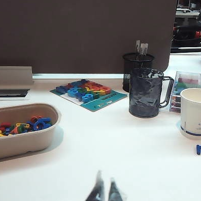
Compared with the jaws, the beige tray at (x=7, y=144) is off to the left.
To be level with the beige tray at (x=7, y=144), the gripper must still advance 0.20 meters.
